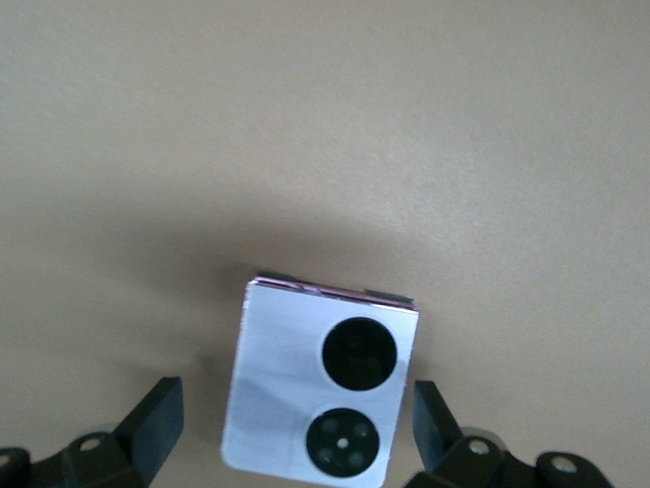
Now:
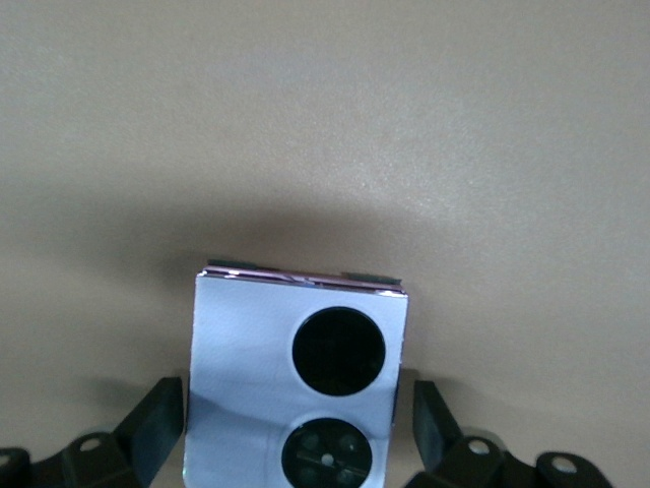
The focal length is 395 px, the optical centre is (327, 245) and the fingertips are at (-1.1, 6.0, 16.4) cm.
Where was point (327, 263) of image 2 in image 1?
[352, 281]
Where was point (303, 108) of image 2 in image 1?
[343, 153]
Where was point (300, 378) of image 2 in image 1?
[326, 374]
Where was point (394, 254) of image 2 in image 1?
[408, 277]
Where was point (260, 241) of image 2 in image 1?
[298, 258]
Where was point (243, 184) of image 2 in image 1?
[289, 211]
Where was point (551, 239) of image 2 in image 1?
[539, 275]
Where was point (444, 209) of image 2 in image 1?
[452, 244]
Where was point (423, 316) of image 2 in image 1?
[429, 330]
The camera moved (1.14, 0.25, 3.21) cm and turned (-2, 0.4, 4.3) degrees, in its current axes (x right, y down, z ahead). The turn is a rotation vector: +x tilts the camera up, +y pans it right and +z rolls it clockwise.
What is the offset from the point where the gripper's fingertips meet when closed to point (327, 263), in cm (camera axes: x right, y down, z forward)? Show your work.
In image 1: (352, 281)
Lens distortion: small
With the camera's turn undone = (352, 281) rotated by (2, -0.4, -4.3) degrees = (351, 265)
Disparity in x = 351 - 327 = 24 px
Pixels from centre = 351 - 327 = 24 px
Depth = (focal length × move right - pixels from centre × move ahead) / disparity = (395 × 1.14 - 24 × 3.21) / 24 = (450.3 - 77.04) / 24 = 373.26 / 24 = 15.6 cm
Right of the camera = (x - centre x) × depth / focal length = (327 - 327) × 15.6 / 395 = 0.0 cm
Down from the camera = (y - centre y) × depth / focal length = (263 - 245) × 15.6 / 395 = 0.7 cm
Offset = (right, down, depth) - fingertips = (0.0, 0.7, 15.6) - (-1.1, 6.0, 16.4) = (1.1, -5.3, -0.8) cm
Is that point where the fingertips would close? no
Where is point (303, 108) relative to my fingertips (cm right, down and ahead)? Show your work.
In image 1: (343, 153)
Lens distortion: small
With the camera's turn undone = (343, 153) rotated by (2, -0.4, -4.3) degrees = (333, 138)
Disparity in x = 333 - 303 = 30 px
Pixels from centre = 333 - 327 = 6 px
Depth = (focal length × move right - pixels from centre × move ahead) / disparity = (395 × 1.14 - 6 × 3.21) / 30 = (450.3 - 19.26) / 30 = 431.04 / 30 = 14.4 cm
Right of the camera = (x - centre x) × depth / focal length = (303 - 327) × 14.4 / 395 = -0.9 cm
Down from the camera = (y - centre y) × depth / focal length = (108 - 245) × 14.4 / 395 = -5.0 cm
Offset = (right, down, depth) - fingertips = (-0.9, -5.0, 14.4) - (-1.1, 6.0, 16.4) = (0.2, -11.0, -2.0) cm
Is that point where the fingertips would close? no
